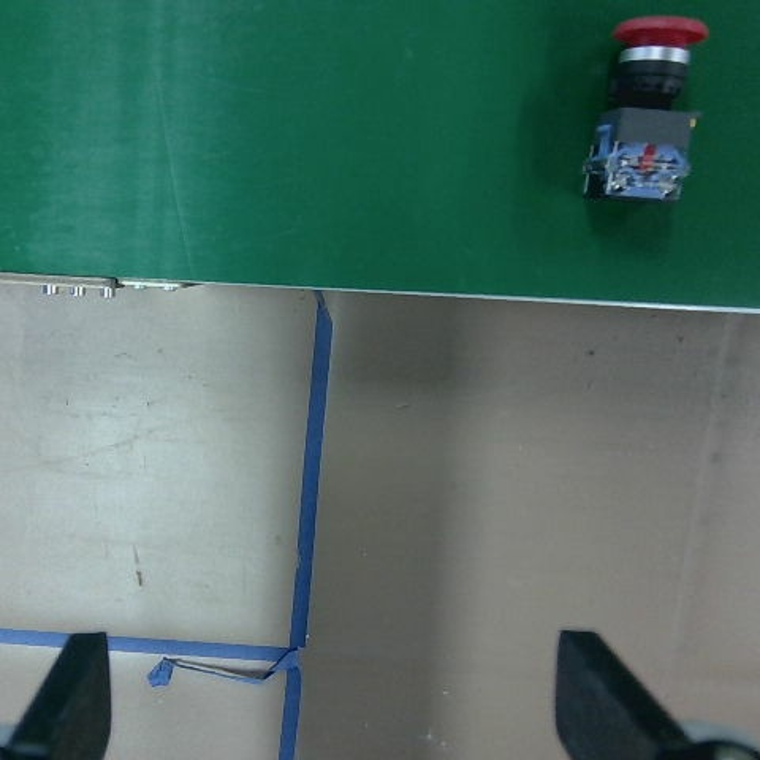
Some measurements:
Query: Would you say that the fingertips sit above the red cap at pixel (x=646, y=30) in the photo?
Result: no
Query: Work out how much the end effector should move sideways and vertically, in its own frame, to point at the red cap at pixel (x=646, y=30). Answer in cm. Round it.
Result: 15 cm right, 19 cm up
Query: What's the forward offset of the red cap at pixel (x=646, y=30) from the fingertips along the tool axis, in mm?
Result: 188 mm
